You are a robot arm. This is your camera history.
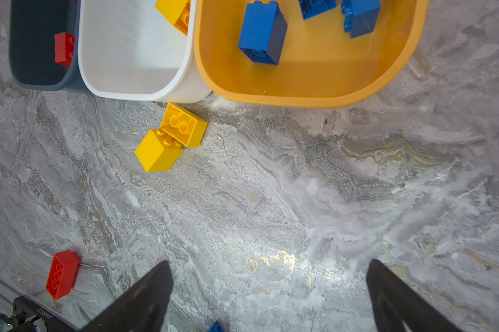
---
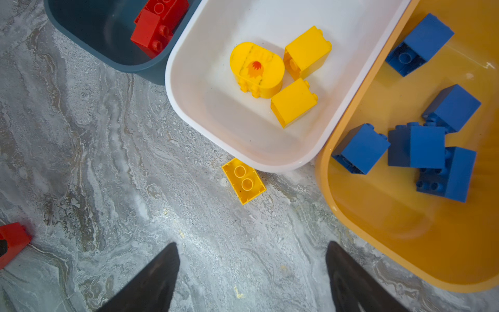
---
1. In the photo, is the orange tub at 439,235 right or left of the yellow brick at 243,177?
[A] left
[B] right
[B] right
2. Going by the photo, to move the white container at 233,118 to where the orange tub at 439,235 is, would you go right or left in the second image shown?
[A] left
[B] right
[B] right
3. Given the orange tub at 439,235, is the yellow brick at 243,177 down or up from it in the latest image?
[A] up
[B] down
[A] up
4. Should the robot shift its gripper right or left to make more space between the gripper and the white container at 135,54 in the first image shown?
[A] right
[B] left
[A] right
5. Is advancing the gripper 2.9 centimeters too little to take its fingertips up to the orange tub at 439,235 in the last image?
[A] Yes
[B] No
[A] Yes
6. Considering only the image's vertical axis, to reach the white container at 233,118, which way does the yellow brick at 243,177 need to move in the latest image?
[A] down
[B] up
[B] up
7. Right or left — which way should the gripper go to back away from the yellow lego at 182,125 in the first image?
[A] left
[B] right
[B] right
